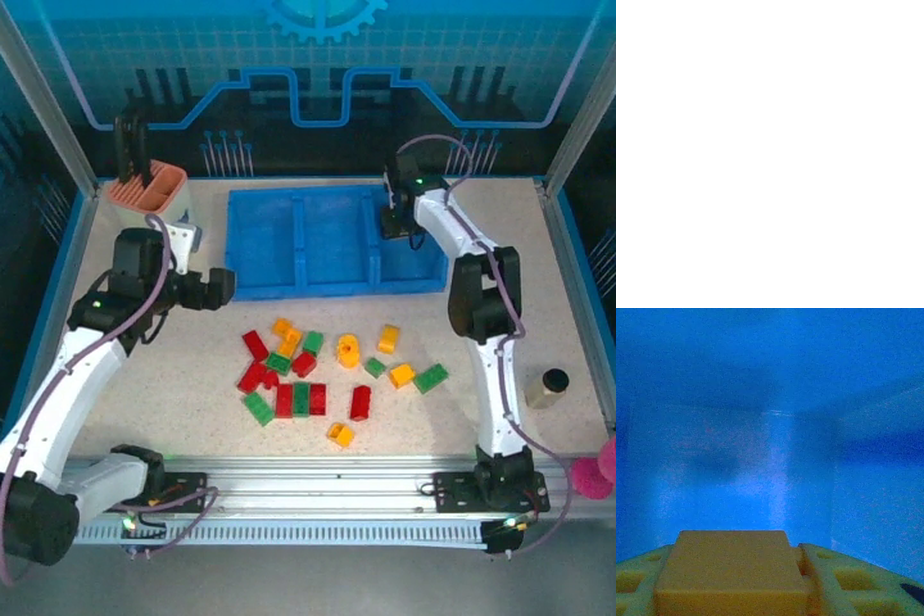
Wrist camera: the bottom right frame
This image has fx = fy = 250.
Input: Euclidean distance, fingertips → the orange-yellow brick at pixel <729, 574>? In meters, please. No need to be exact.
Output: 0.03 m
